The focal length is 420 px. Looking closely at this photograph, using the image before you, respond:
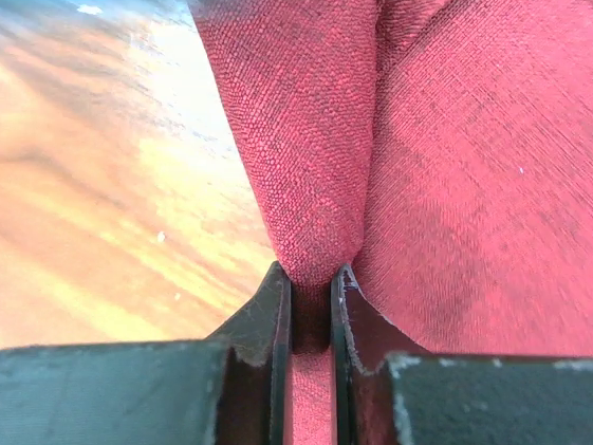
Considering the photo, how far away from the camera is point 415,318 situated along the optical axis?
0.164 m

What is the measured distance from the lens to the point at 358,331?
0.278ft

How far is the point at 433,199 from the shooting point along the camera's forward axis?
0.468 feet

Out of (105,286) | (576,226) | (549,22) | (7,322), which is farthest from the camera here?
(7,322)

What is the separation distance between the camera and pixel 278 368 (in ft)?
0.250

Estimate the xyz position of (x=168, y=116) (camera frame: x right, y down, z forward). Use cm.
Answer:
(-4.7, -3.9, 15.4)

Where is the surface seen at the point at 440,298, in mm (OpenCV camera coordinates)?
(56, 29, 158)

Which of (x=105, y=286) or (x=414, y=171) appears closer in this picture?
(x=414, y=171)

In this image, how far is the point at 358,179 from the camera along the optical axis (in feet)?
0.441

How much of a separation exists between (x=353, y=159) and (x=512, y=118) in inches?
2.02

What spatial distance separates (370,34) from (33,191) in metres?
0.156

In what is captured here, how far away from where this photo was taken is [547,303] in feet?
0.493

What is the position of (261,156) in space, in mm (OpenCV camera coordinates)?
(-10, -19, 124)

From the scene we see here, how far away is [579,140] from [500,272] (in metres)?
0.052

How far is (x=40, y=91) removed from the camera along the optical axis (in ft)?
0.532

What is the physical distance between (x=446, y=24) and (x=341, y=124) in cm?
4.2

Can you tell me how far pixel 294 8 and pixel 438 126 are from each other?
57mm

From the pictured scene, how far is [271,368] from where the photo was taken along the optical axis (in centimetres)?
6.7

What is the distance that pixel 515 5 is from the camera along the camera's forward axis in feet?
0.371

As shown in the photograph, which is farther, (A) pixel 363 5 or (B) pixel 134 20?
(B) pixel 134 20

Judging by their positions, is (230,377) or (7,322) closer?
(230,377)

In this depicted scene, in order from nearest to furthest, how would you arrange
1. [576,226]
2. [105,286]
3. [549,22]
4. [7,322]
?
1. [549,22]
2. [576,226]
3. [105,286]
4. [7,322]

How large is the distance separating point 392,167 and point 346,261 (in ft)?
0.118
